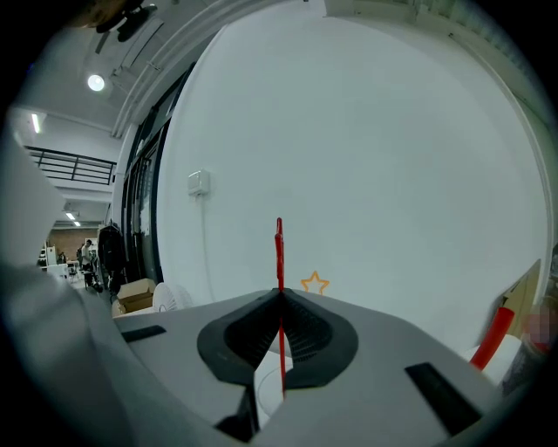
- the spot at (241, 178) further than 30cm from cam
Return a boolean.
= True
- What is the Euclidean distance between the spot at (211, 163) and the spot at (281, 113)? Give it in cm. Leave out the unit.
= 30
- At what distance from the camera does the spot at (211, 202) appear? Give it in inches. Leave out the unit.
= 17
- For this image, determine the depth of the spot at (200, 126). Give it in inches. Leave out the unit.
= 19
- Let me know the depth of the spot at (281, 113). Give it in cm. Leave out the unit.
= 34
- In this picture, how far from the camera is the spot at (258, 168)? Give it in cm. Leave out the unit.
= 36
